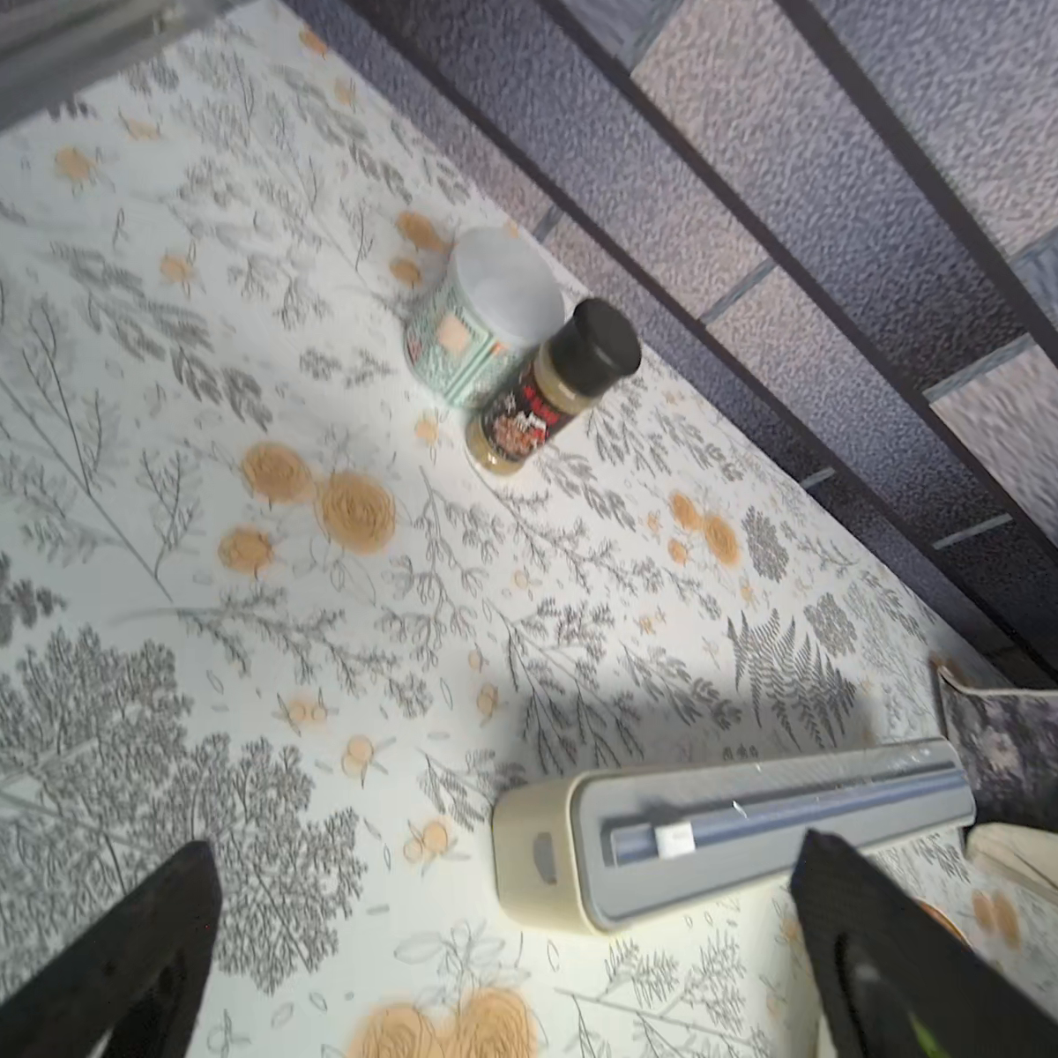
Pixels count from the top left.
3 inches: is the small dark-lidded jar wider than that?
no
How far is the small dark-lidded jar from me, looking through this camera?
10.7 inches
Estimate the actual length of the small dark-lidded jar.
4.3 inches
